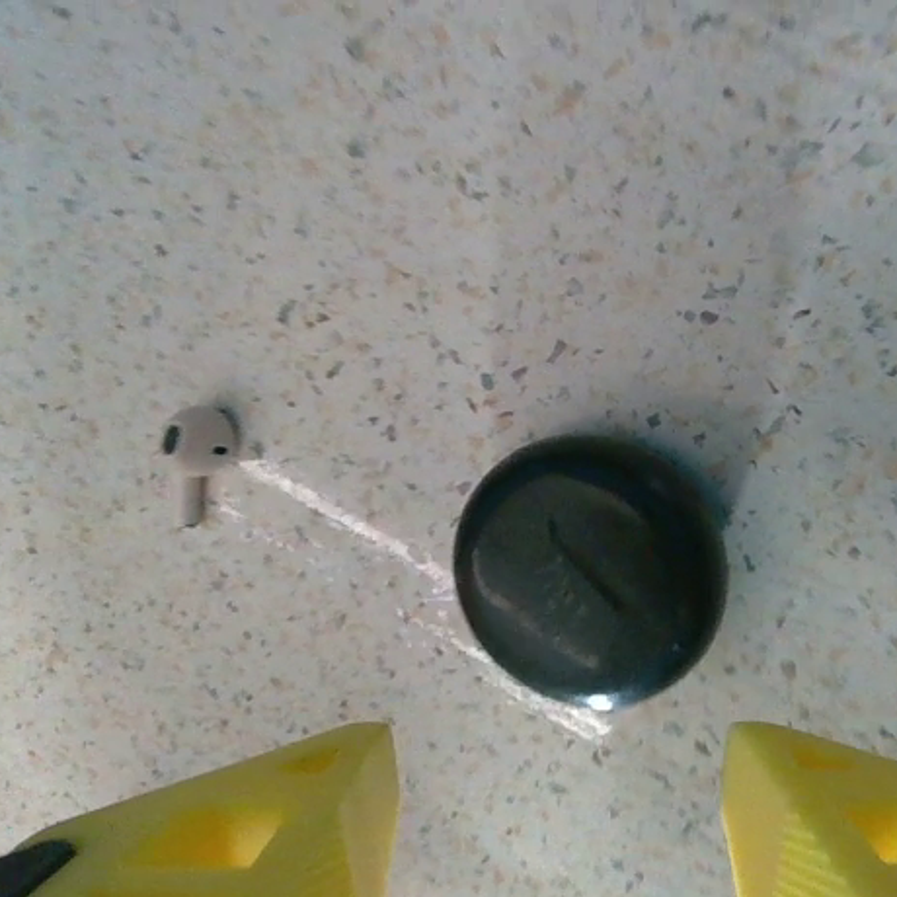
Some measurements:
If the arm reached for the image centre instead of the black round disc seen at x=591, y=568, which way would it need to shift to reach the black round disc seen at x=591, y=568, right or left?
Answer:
right
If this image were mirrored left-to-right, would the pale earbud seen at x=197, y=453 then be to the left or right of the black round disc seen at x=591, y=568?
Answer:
right
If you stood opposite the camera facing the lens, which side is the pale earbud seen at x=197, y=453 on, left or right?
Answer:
right
